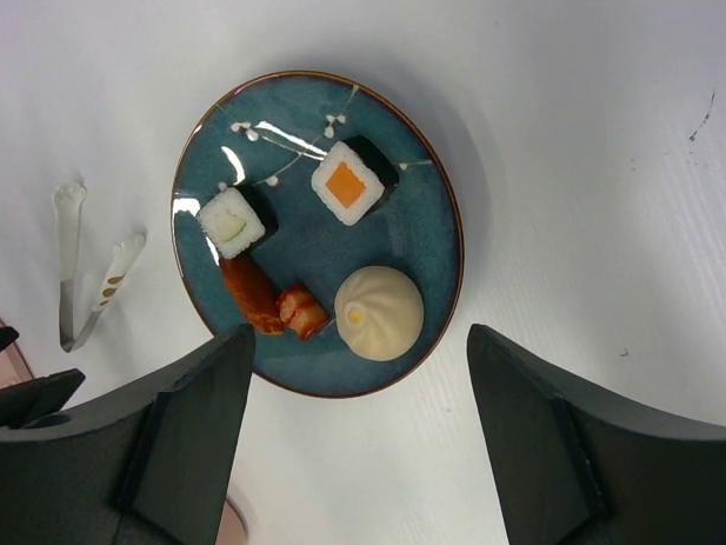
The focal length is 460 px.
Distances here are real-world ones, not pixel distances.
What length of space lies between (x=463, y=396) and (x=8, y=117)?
0.466m

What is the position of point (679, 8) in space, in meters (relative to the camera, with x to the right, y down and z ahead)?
(0.150, -0.125, 0.216)

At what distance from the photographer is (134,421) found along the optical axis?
7.5 centimetres

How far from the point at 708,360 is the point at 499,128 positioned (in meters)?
0.172

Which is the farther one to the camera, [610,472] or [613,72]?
[613,72]

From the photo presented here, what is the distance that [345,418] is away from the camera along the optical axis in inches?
14.03

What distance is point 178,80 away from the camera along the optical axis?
0.337 meters

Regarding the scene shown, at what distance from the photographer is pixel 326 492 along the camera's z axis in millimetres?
384

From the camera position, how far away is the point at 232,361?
0.126 metres

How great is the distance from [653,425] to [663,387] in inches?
9.25

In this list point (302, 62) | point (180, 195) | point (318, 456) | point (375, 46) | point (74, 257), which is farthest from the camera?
point (74, 257)

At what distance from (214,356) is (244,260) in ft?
0.738

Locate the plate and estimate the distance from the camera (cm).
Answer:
[418,236], 27.9 cm

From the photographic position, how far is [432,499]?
1.128 ft

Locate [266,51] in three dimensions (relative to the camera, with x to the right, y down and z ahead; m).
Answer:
(-0.064, -0.146, 0.304)

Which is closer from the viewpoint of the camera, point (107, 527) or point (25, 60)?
point (107, 527)

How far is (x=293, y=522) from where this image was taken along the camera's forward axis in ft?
1.345

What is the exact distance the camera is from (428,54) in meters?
0.265
